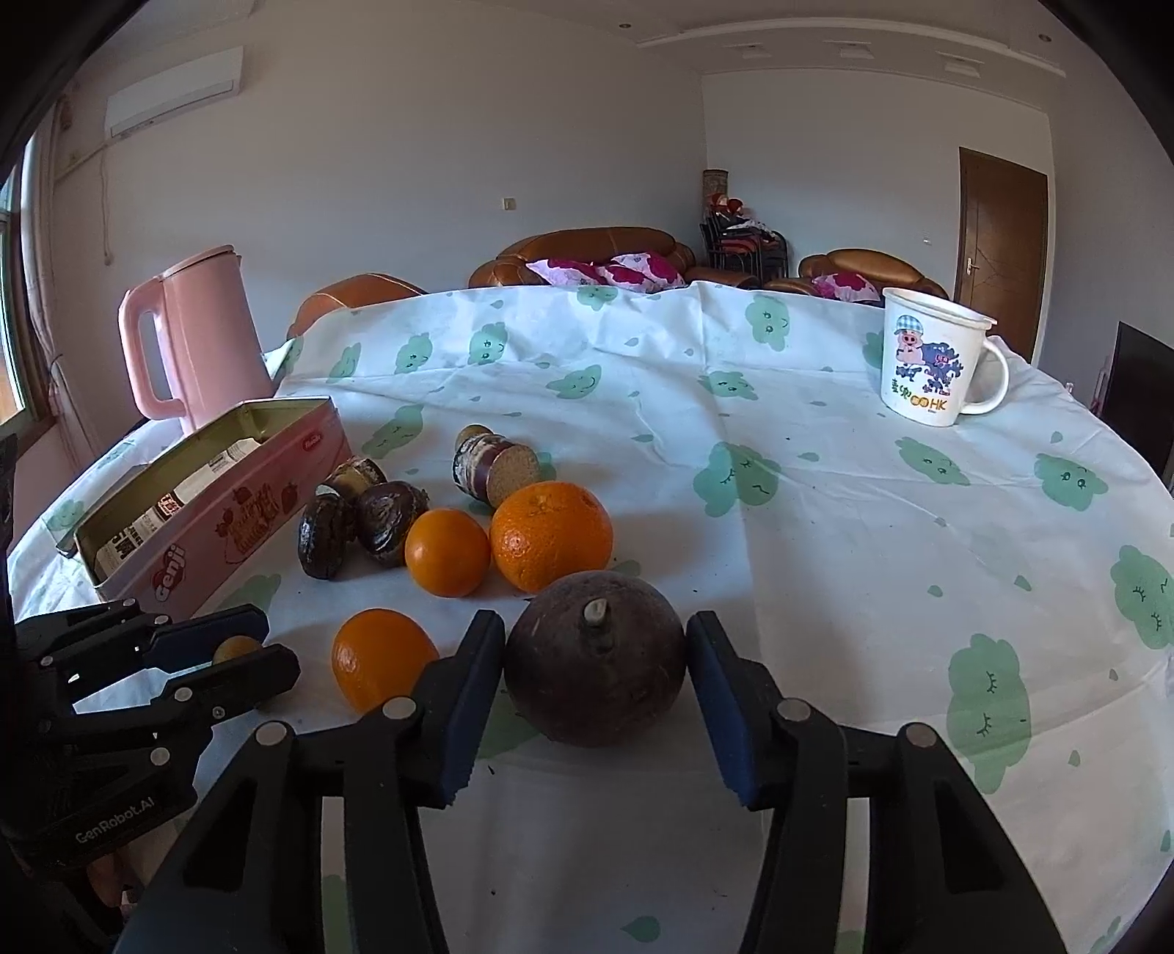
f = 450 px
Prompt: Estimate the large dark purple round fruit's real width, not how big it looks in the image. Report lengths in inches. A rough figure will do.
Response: 2

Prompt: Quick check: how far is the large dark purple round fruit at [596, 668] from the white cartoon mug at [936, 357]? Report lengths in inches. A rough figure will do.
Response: 13

